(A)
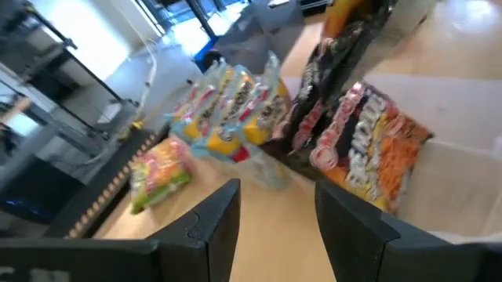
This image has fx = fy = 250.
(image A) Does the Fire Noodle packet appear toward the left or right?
right
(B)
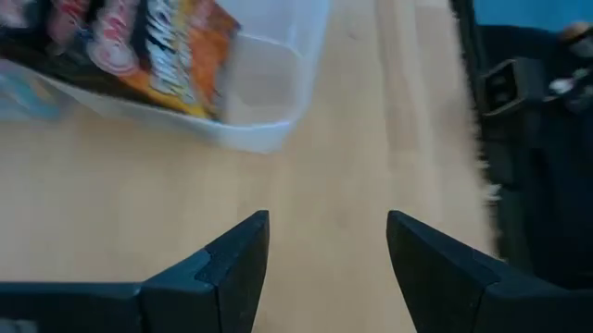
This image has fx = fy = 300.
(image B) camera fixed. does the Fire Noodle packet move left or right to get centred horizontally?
right
